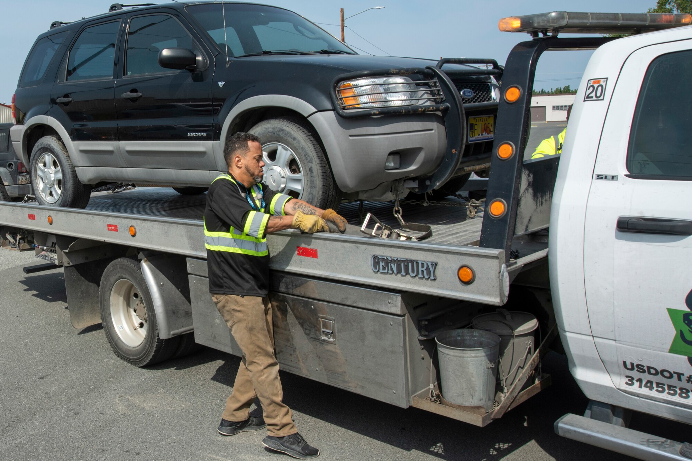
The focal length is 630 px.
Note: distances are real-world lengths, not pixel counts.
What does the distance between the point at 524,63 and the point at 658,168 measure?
29.5 inches

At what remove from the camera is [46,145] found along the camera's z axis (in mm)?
5844

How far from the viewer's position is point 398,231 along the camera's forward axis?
11.1 feet

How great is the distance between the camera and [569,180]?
9.07 feet

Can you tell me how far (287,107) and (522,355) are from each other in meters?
2.07

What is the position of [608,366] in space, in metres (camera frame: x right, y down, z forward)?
(1.15, 0.60, 2.76)

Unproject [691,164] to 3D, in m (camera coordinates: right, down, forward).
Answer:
(1.36, -0.26, 2.48)

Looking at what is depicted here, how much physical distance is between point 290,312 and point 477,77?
1.98 m

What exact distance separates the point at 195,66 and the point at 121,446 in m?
2.62

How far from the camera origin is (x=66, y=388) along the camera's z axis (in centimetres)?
470

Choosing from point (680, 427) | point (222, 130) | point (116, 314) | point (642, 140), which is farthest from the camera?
point (116, 314)

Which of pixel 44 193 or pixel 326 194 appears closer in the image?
pixel 326 194

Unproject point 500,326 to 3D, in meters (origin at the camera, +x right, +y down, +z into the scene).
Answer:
(0.79, 0.49, 3.22)

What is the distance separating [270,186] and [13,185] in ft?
31.4

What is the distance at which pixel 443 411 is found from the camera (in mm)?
3084

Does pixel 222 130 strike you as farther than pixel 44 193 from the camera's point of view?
No

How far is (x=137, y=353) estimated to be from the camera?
4.99m

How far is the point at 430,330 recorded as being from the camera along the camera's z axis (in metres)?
3.20

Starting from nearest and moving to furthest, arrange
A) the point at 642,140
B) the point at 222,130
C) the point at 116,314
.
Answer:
the point at 642,140 < the point at 222,130 < the point at 116,314

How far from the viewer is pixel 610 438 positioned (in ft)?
8.68

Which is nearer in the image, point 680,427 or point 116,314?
point 680,427

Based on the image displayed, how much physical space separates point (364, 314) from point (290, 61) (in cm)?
186

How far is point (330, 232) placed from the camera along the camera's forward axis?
3453mm
